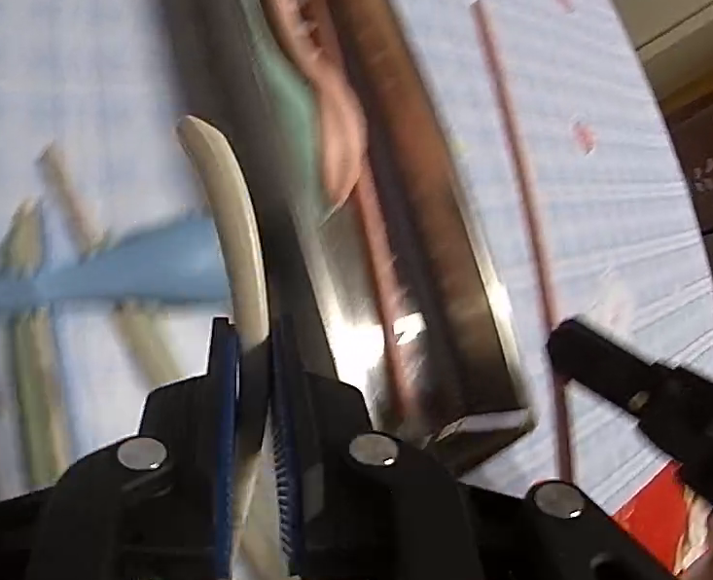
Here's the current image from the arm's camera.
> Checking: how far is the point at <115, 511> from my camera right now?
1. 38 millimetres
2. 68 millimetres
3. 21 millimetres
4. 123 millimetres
2
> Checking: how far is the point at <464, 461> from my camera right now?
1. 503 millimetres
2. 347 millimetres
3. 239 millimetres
3
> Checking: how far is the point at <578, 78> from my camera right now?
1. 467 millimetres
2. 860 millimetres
1
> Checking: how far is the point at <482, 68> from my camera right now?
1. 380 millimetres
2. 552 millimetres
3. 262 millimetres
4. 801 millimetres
1
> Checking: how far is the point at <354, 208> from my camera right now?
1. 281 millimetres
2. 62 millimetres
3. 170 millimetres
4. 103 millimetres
1
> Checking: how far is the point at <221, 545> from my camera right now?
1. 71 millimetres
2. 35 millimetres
1
